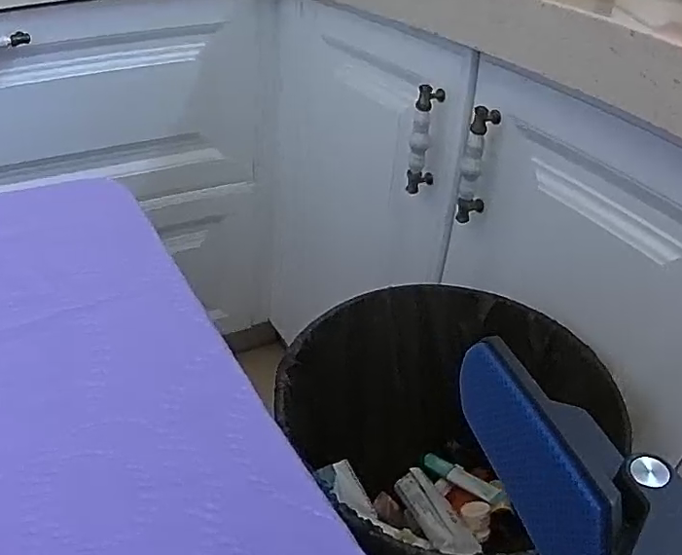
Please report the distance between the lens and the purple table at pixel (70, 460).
255 millimetres
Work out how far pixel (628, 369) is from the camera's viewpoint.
473 millimetres
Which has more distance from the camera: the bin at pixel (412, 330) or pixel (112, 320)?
the bin at pixel (412, 330)
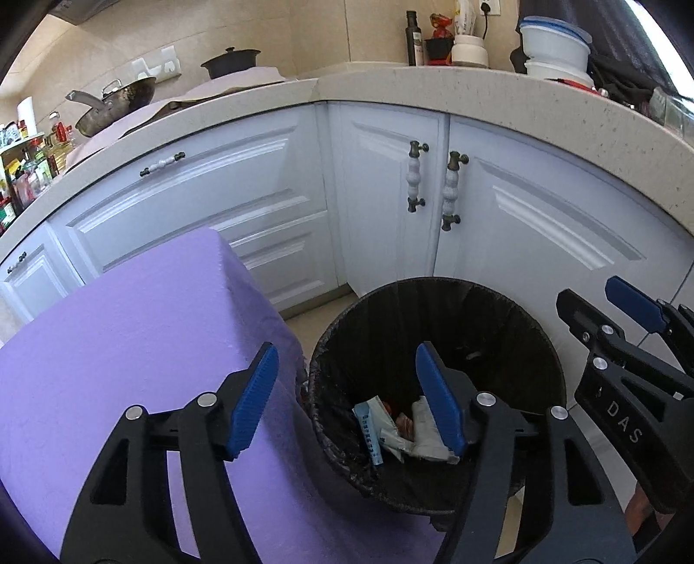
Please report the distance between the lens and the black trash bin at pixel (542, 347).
243 millimetres
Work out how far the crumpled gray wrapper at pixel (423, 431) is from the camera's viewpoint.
290 millimetres
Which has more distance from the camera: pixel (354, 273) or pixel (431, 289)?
pixel (354, 273)
